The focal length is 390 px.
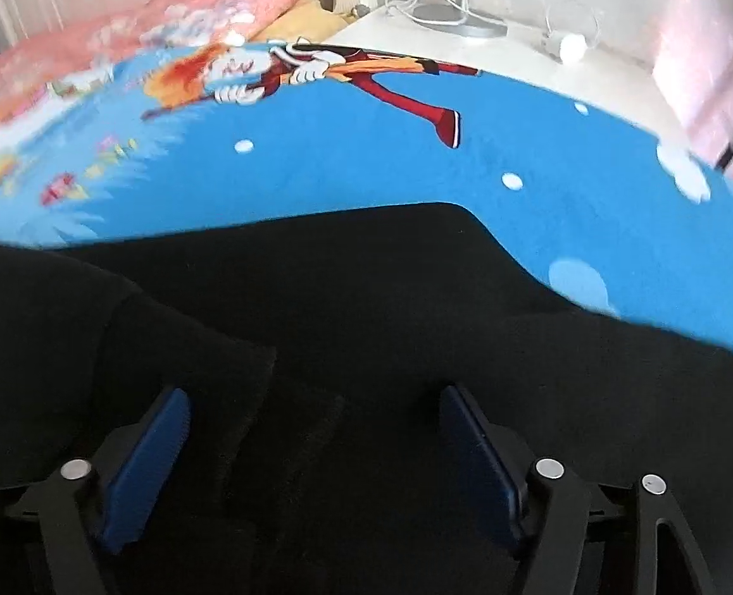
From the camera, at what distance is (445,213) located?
15.3 cm

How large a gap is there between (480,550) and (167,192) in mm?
236

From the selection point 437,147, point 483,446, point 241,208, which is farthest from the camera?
point 437,147

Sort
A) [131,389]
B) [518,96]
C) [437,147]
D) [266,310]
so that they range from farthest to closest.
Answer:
[518,96]
[437,147]
[266,310]
[131,389]

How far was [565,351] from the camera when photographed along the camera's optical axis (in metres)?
0.123

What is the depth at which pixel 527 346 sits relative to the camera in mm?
123

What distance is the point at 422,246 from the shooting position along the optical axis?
0.146 m

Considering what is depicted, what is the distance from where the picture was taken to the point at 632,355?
0.405ft

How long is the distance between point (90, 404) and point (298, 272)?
8.9cm

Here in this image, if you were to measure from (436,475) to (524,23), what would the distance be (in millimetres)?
726

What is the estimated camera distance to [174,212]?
0.196 meters

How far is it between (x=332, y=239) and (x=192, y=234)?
0.202ft

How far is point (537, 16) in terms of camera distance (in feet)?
1.653

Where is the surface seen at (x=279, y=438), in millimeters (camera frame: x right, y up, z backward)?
(-25, -42, -108)

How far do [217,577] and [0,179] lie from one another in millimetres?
423

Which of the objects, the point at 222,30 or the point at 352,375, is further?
the point at 222,30

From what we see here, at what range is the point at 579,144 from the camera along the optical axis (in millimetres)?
239

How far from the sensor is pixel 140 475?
0.225ft

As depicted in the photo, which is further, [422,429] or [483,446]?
[422,429]

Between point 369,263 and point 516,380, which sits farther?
point 369,263

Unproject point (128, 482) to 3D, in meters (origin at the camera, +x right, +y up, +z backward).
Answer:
(-0.048, -0.039, -0.063)

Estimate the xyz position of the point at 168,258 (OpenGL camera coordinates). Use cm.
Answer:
(-8.1, 1.6, -14.5)

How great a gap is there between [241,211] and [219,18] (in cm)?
40.6
